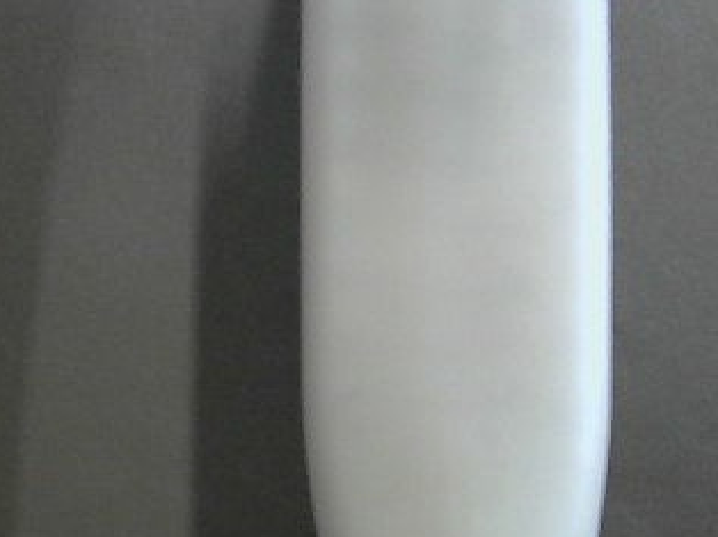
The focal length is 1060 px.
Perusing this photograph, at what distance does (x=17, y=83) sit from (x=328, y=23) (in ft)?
0.281

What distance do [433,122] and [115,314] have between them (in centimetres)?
8.6

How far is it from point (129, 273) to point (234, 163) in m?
0.029

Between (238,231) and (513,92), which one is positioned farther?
(238,231)

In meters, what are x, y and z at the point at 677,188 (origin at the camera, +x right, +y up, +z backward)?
(0.061, 0.015, -0.205)

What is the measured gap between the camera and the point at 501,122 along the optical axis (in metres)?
0.144

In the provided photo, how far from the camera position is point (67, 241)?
20.5 centimetres

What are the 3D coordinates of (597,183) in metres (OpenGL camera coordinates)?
(0.034, 0.012, -0.151)

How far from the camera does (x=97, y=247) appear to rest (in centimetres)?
20.5

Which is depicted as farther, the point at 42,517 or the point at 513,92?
the point at 42,517

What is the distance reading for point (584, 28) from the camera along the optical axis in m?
0.153

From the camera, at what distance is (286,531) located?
193mm

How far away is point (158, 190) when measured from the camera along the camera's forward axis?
0.207 m

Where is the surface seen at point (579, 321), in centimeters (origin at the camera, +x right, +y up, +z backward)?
(3.0, -0.7, -14.3)

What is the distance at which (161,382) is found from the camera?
19.9cm

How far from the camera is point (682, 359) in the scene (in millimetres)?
198

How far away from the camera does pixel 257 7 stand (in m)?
0.214

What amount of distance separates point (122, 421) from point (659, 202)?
11.1cm

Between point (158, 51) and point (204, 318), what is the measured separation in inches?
2.14

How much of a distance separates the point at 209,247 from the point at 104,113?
0.113ft

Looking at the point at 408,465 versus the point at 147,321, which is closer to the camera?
the point at 408,465
